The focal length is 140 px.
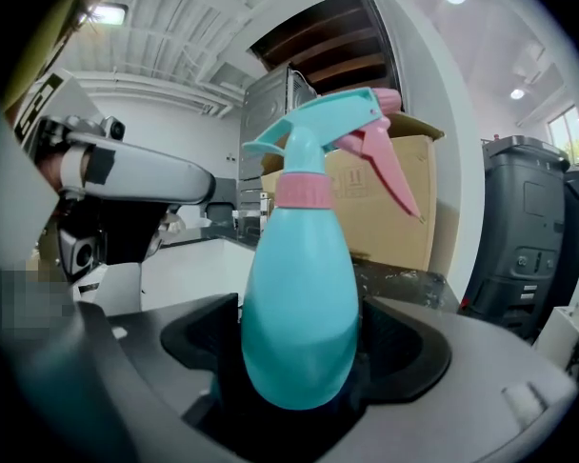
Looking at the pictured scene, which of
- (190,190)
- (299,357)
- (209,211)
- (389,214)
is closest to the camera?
(299,357)

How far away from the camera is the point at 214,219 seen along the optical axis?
2219 mm

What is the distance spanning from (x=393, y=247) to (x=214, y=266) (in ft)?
2.044

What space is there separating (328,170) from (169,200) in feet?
1.099

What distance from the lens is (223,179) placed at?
2.283 metres

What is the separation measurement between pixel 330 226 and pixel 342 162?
1.002 feet

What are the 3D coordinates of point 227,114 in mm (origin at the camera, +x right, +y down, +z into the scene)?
(-1216, -2217, 2177)

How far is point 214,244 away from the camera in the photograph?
55.6 cm

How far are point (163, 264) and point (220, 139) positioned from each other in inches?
104.54

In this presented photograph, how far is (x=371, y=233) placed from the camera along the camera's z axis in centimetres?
30.6

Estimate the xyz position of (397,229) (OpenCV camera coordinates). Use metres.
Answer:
(0.234, -0.004, 0.266)

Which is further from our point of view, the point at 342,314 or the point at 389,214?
the point at 389,214

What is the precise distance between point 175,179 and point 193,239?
0.531m

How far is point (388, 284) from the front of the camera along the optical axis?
22.4 centimetres

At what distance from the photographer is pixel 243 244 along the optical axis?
19.34 inches

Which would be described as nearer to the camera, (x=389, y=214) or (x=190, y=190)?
(x=190, y=190)

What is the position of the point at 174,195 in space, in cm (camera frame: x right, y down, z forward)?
(-6.7, -2.0, 7.0)

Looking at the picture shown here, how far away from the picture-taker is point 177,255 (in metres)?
0.456

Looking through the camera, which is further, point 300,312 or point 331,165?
point 331,165

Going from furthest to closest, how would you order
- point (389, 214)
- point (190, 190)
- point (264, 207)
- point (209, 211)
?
point (209, 211) → point (264, 207) → point (389, 214) → point (190, 190)

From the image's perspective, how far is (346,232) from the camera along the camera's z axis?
0.348 m

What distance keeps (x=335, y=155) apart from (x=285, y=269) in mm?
334

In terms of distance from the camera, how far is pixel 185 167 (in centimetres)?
7.0
